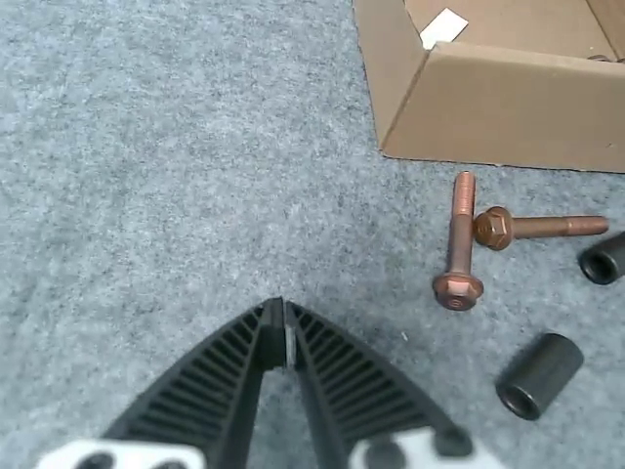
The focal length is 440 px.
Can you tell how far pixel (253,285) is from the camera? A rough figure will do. around 0.19 meters
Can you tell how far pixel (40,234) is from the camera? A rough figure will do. around 0.18 meters
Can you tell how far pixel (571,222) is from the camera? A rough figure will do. around 0.22 meters
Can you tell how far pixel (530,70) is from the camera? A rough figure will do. around 0.18 meters
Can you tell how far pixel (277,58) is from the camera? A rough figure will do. around 0.25 meters
